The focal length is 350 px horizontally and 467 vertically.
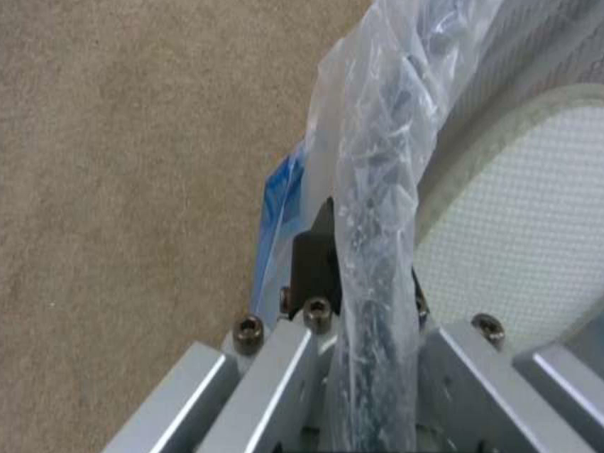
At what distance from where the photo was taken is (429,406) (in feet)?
0.31

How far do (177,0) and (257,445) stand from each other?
46.2 centimetres

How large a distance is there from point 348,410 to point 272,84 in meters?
0.40

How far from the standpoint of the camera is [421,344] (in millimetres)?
95

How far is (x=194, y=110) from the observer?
405 mm

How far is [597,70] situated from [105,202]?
0.39 metres

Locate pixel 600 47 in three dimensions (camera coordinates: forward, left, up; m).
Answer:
(0.156, -0.138, 0.062)

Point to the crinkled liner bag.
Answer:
(375,206)

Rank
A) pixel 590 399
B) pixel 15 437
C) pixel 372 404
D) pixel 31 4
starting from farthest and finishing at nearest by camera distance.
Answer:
pixel 31 4 → pixel 15 437 → pixel 372 404 → pixel 590 399

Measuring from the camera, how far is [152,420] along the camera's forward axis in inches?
2.65

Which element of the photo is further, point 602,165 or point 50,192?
point 50,192

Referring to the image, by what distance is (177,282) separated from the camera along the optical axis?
35.9cm

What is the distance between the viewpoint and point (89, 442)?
306mm

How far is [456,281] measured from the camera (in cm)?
19.1

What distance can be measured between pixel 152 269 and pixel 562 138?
34.3 centimetres

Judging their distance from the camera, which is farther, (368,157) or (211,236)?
(211,236)

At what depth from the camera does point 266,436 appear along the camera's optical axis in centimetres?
6.6

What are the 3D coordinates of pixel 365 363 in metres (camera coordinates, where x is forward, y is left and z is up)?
(0.094, -0.017, -0.028)
